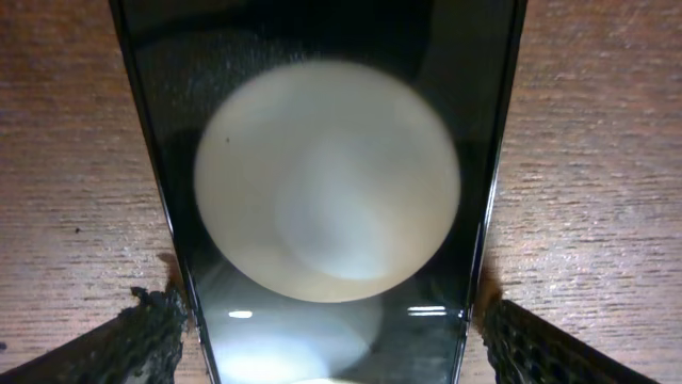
Current distance from fingertips to the phone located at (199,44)? Reply in plain English. -> Distance from the fingertips to the phone: 74 millimetres.
